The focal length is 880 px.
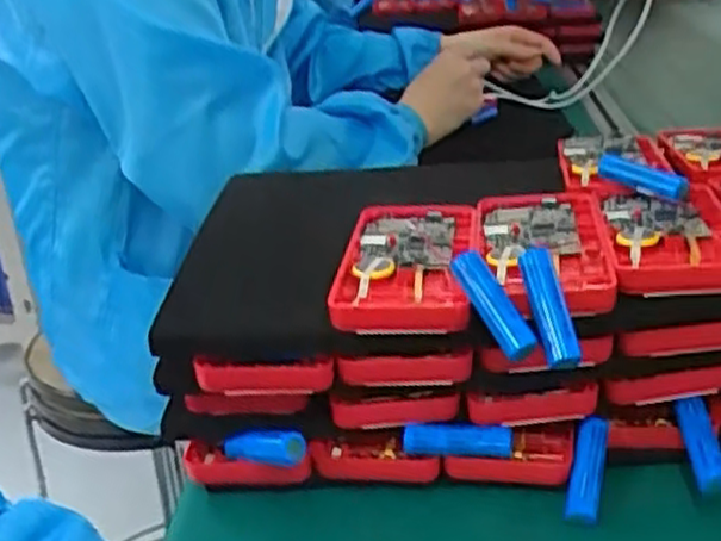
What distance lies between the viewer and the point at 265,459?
0.416 metres

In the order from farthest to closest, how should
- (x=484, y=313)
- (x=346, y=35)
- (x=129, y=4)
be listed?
(x=346, y=35)
(x=129, y=4)
(x=484, y=313)

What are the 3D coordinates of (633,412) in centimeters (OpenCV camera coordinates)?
(13.4, 7.0, 42.7)

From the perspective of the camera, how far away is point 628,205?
46.5cm

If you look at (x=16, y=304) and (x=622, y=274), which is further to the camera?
(x=16, y=304)

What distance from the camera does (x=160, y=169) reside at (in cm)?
75.1

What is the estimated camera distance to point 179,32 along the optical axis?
2.261 ft

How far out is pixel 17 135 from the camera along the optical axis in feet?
2.769

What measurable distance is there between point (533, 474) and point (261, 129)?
42.9 centimetres

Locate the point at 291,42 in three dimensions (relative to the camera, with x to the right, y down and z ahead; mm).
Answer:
(-90, -297, 1153)

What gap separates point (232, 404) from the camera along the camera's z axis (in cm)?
42.5

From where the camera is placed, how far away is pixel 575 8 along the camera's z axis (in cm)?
120.6

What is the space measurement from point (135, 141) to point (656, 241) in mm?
479

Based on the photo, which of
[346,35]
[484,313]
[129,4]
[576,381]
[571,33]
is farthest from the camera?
[571,33]

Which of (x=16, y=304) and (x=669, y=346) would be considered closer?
(x=669, y=346)

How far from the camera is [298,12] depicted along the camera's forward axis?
1.111m

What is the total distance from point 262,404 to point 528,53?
30.47 inches

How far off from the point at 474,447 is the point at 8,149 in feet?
2.110

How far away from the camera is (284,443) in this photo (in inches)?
16.04

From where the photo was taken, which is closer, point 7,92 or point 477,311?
point 477,311

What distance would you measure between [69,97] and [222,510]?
1.507 ft

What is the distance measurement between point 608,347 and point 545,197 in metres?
0.111

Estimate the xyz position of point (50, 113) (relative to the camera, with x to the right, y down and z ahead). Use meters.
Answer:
(-0.272, -0.138, 0.792)
